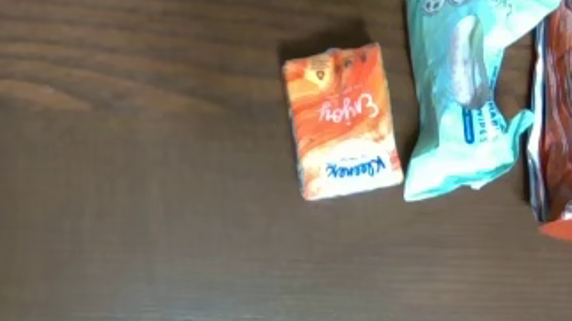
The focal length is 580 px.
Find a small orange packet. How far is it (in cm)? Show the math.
Position in the image: (349, 164)
Edge pixels: (329, 52), (353, 192)
Span in the image = sqrt((353 - 329)^2 + (192 - 52)^2) = 142 px
Real span ≈ 7.4 cm
Depth = focal length * real span / span in the image = 580 * 7.4 / 142 = 30.2 cm
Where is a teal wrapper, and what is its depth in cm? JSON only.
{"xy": [479, 7], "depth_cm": 28.4}
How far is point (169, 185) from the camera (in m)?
0.321
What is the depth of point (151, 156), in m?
0.320
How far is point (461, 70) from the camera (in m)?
0.287
